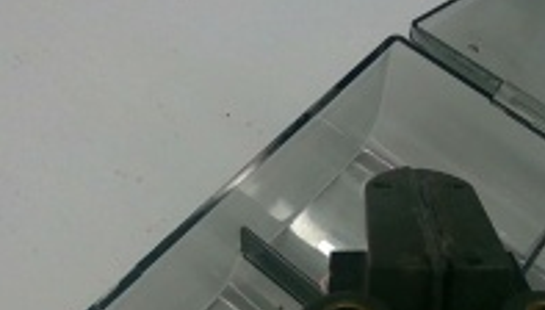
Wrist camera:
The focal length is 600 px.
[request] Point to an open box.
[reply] column 358, row 156
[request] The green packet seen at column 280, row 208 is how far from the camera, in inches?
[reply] This image doesn't seem to have a green packet in it.
